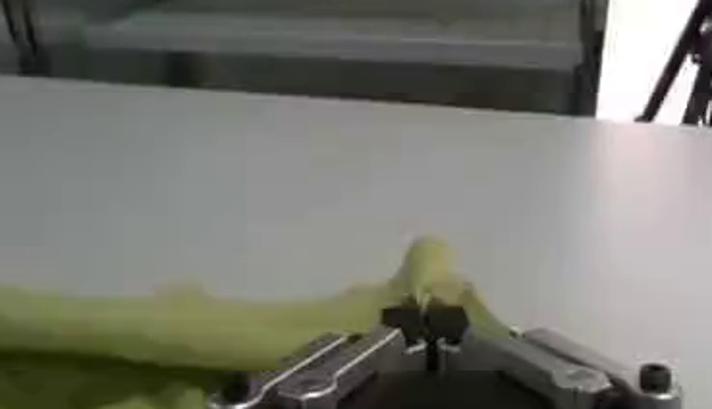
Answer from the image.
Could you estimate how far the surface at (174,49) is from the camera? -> about 1.174 m
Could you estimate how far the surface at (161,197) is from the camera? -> about 0.441 m
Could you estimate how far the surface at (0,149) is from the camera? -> about 0.531 m
